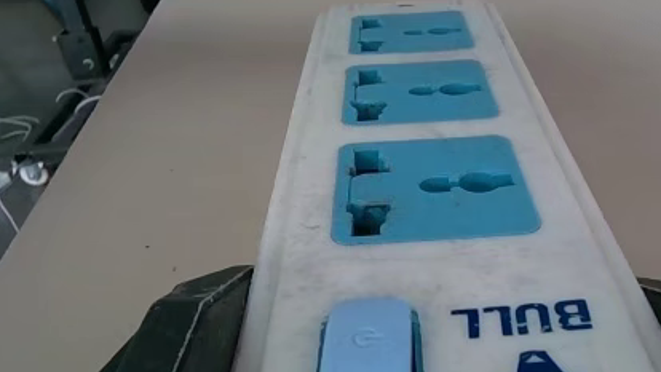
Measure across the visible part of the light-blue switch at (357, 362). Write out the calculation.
Actual span ≈ 1.1 cm
Opposite edges: (320, 362), (412, 362)
Span in the image = 412 - 320 = 92 px
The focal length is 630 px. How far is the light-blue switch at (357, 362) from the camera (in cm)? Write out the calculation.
Depth = focal length · actual span / span in the image = 630 · 1.1 / 92 = 7.5 cm
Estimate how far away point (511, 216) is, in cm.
9.9
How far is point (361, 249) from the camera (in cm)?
9.4
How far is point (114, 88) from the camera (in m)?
0.26
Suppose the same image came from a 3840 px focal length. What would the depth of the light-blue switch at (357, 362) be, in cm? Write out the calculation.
Depth = focal length · actual span / span in the image = 3840 · 1.1 / 92 = 45.9 cm
